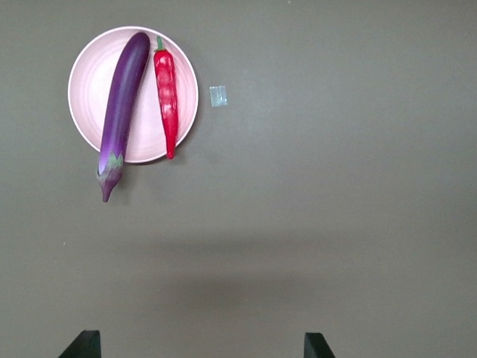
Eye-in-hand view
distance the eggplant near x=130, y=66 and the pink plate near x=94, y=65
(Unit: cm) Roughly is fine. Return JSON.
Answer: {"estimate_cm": 7}
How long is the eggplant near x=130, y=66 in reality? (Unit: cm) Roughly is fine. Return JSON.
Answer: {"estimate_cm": 24}
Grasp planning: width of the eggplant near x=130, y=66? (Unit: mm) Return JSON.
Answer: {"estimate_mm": 37}
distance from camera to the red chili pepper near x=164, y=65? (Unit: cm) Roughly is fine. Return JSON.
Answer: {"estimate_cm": 50}
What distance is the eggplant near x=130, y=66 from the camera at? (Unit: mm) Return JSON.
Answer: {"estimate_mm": 496}
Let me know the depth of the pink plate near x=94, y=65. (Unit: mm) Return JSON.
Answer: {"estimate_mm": 522}
